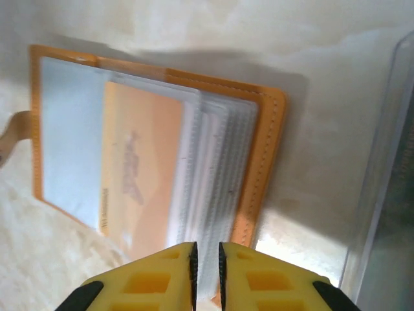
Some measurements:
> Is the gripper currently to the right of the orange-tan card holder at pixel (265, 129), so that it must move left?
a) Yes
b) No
b) No
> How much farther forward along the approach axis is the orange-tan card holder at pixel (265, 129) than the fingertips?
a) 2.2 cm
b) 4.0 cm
a) 2.2 cm
